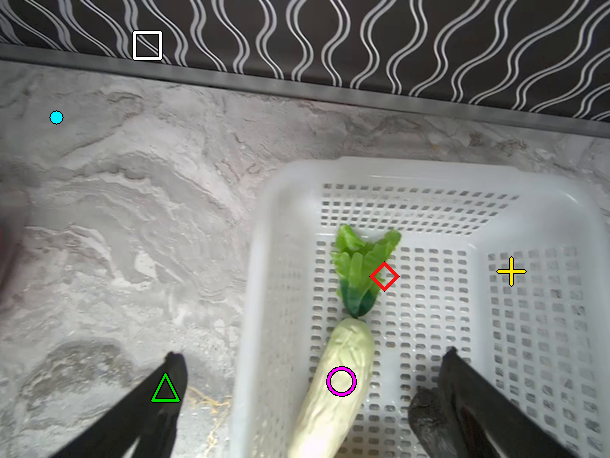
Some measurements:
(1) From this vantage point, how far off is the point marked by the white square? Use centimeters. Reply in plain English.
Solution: The point marked by the white square has a depth from the camera of 34.6 cm.
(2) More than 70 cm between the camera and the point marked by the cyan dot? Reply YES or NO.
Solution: NO.
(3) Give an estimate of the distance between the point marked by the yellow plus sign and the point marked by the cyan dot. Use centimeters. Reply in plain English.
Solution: A straight line from the point marked by the yellow plus sign to the point marked by the cyan dot would be 55.4 cm long.
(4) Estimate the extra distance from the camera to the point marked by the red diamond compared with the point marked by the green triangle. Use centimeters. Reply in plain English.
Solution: Compared with the point marked by the green triangle, the point marked by the red diamond is farther from the lens by 20.1 cm.
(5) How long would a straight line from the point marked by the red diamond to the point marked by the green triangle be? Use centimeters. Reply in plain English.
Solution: The actual distance between the point marked by the red diamond and the point marked by the green triangle is close to 24.0 cm.
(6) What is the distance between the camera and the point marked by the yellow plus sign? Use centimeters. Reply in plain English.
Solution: Measured from the camera, the point marked by the yellow plus sign is 23.8 cm away.
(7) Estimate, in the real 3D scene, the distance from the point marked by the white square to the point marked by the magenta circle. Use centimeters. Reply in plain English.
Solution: The distance from the point marked by the white square to the point marked by the magenta circle is 44.7 cm.
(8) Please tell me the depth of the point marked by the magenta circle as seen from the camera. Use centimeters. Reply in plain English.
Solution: Seen from the camera, the point marked by the magenta circle lies at a depth of 22.3 cm.
